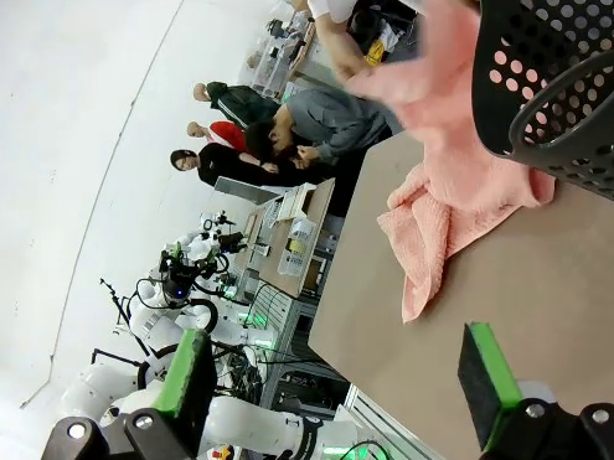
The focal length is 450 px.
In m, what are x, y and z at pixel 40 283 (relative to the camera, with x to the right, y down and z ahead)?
(-2.971, 0.610, 4.380)

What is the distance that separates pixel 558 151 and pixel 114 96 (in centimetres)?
499.9

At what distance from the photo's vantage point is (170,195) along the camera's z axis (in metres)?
4.791

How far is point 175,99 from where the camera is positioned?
4712mm

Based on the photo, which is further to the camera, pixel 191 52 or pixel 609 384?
pixel 191 52

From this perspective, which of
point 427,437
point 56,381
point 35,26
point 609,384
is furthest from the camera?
point 56,381

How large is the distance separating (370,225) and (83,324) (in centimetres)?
453.5

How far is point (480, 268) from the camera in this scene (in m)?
0.621

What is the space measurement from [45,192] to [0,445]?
2727mm

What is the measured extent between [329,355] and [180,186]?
410.8cm

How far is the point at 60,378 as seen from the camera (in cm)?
448.0

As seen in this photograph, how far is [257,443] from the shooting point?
96.0 cm

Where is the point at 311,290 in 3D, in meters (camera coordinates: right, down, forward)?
(0.024, 0.296, 2.177)

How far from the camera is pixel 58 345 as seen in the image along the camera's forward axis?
176.38 inches

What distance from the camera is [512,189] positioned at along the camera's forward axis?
561 mm

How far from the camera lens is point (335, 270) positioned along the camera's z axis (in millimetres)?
1212

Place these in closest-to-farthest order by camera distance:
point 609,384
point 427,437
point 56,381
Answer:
point 609,384 < point 427,437 < point 56,381

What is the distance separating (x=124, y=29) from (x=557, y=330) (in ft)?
17.006

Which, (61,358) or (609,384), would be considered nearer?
(609,384)

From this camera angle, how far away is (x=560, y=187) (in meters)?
0.508

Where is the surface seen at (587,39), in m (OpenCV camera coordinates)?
(0.299, -0.203, 0.383)

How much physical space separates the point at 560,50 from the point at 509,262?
0.941 ft

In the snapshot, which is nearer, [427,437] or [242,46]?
[427,437]
